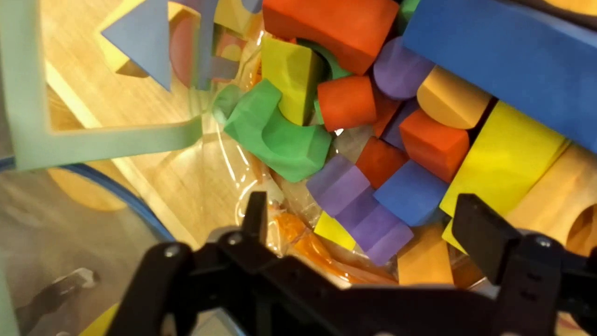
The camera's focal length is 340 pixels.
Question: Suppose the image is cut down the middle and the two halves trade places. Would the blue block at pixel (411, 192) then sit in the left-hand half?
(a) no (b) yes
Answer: (b)

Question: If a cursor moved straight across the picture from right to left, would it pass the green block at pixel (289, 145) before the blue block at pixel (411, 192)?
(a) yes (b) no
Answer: (b)

